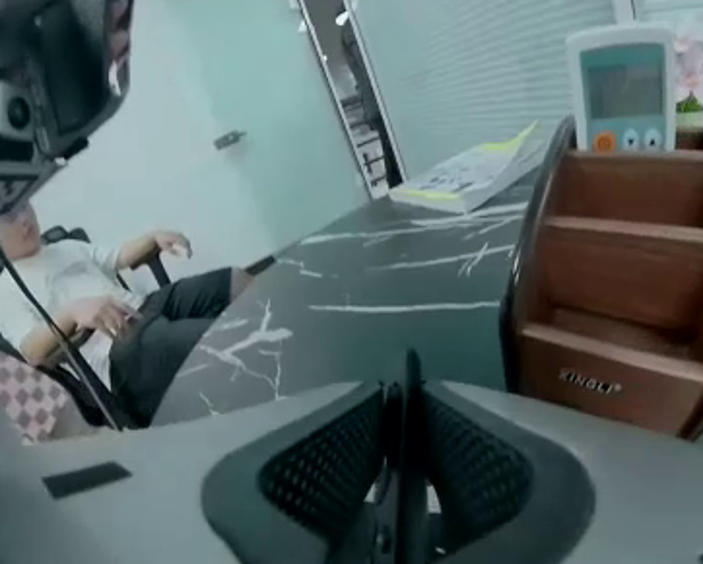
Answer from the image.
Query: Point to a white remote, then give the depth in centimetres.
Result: (620, 90), 9.5 cm
